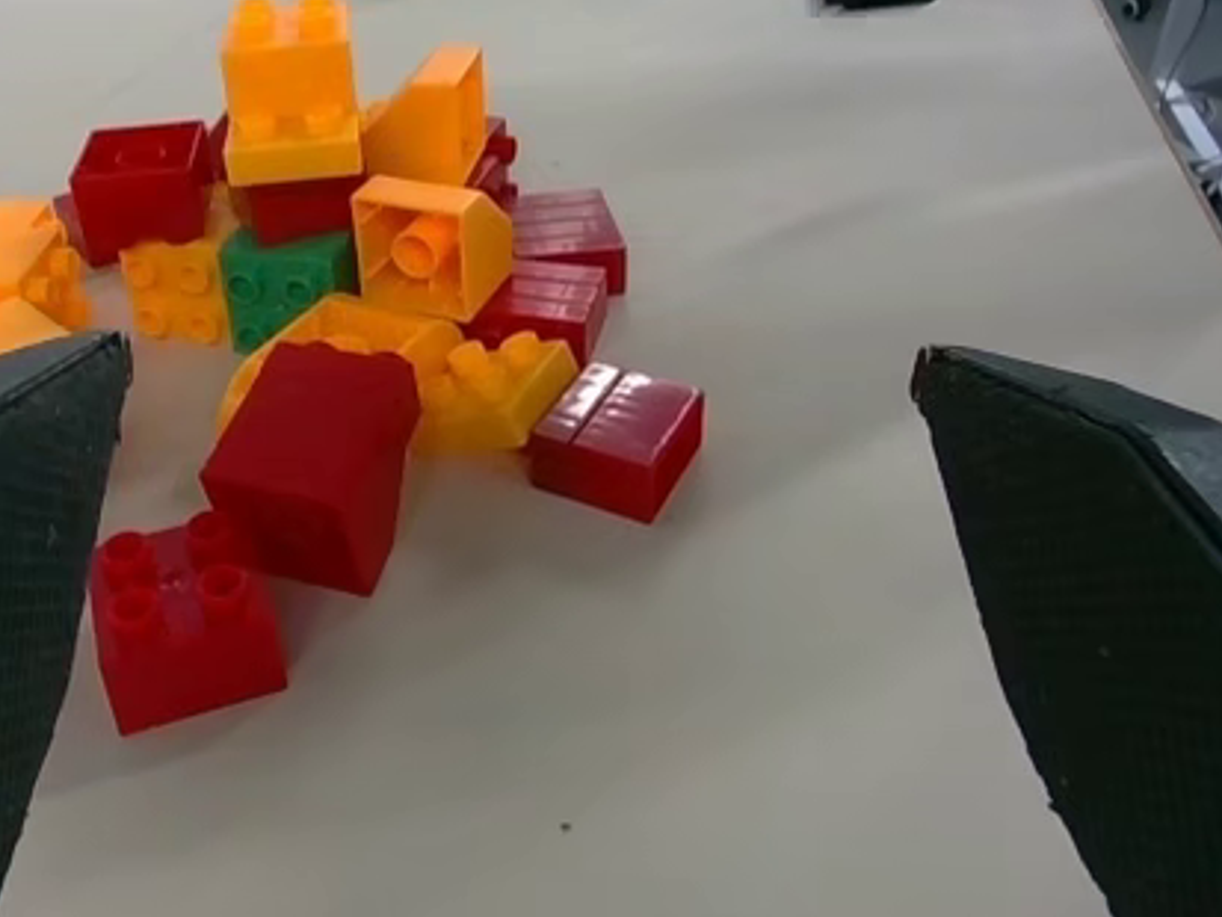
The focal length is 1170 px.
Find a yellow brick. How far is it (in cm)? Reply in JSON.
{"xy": [489, 397], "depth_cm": 25.0}
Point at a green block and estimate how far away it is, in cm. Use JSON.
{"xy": [273, 285], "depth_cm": 29.2}
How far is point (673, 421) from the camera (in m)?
0.243
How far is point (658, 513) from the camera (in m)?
0.239
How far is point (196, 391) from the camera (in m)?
0.293
